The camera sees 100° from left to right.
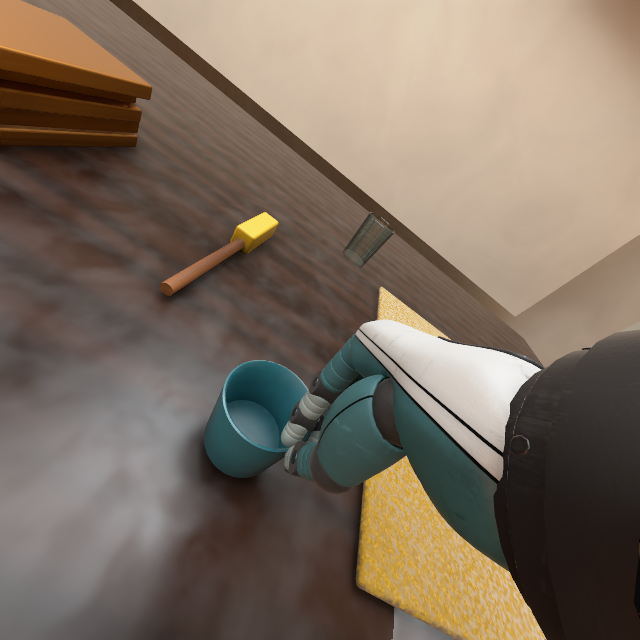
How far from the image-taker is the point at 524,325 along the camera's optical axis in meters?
1.736

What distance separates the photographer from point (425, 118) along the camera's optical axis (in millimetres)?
991

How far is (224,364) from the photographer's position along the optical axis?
0.247 m

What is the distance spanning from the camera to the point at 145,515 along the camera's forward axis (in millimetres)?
153

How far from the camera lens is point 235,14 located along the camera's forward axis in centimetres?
95.4

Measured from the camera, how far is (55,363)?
6.91 inches

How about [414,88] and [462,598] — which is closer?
[462,598]

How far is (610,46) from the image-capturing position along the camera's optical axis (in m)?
0.808

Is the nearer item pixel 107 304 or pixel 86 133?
pixel 107 304

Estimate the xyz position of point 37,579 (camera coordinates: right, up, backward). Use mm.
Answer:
(-129, -118, -120)

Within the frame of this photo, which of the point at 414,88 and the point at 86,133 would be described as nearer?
the point at 86,133

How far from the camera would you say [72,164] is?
304mm

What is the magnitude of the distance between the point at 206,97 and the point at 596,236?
1.529m

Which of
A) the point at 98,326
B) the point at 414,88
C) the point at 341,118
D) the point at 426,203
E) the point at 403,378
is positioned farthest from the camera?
the point at 426,203

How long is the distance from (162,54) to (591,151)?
1496 mm

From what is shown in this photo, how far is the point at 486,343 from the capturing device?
81.0 centimetres

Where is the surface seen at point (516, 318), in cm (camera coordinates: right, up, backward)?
(128.0, 1.0, -172.3)

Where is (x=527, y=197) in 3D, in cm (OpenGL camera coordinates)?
(82.4, 48.6, -105.0)

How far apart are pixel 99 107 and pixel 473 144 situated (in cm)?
116.0

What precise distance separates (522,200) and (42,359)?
1.422m

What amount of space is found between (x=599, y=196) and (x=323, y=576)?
1.482 m

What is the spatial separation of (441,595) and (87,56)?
632 millimetres

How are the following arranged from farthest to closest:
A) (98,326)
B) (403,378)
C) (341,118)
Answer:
1. (341,118)
2. (98,326)
3. (403,378)
